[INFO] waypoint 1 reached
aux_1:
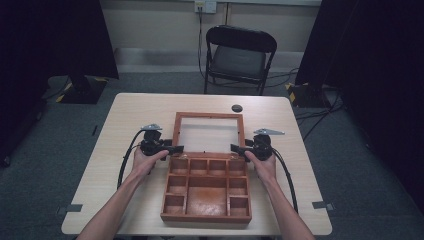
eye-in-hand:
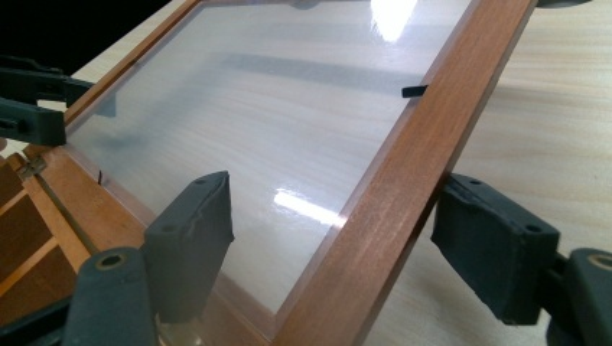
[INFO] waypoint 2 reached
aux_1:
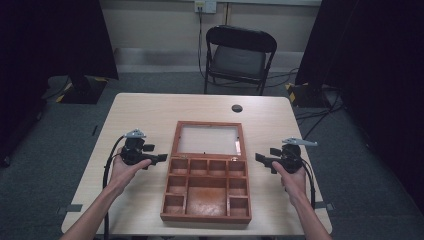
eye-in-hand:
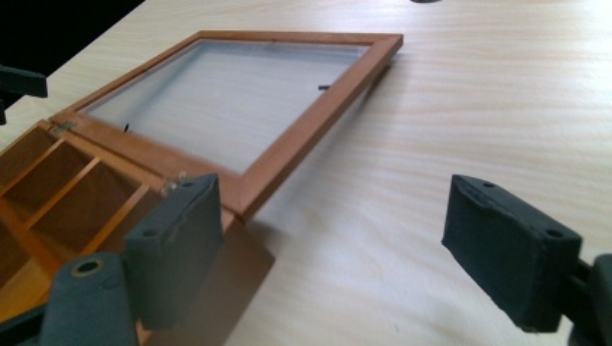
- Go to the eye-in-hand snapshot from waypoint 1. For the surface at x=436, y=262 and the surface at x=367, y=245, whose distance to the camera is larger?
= surface at x=436, y=262
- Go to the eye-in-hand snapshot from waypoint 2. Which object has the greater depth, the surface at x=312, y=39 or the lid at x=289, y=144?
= surface at x=312, y=39
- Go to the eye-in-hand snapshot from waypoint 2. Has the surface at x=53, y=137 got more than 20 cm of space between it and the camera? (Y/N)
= Y
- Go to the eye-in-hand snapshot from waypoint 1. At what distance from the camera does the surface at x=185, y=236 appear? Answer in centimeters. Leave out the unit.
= 6.7
